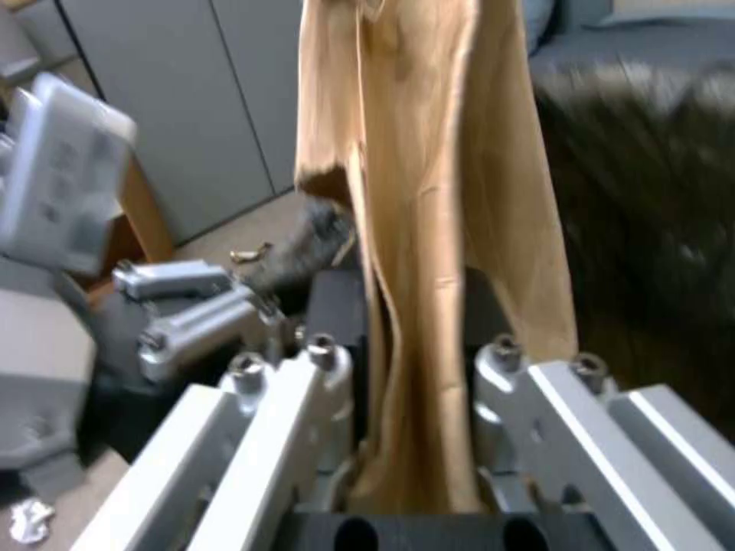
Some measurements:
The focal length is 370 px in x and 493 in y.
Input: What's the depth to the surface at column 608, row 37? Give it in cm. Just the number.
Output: 86.5
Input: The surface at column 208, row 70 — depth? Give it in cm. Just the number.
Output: 149.4
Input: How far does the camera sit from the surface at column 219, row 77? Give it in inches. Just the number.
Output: 59.7
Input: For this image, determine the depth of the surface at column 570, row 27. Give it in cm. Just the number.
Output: 102.4
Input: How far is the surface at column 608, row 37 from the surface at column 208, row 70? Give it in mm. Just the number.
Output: 1370
